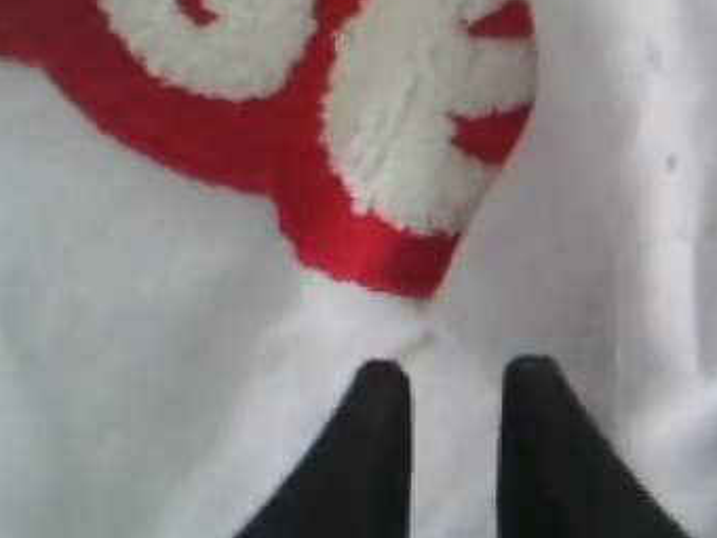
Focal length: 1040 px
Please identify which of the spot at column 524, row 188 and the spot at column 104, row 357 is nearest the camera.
The spot at column 524, row 188
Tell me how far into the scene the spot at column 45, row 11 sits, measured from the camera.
14.6 cm
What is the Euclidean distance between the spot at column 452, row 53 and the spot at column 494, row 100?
0.8 cm
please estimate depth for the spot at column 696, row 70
13.1 cm
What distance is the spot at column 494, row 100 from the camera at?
13.2 cm
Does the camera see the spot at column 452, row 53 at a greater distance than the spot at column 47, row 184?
No
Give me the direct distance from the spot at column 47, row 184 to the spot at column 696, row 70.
9.3 cm
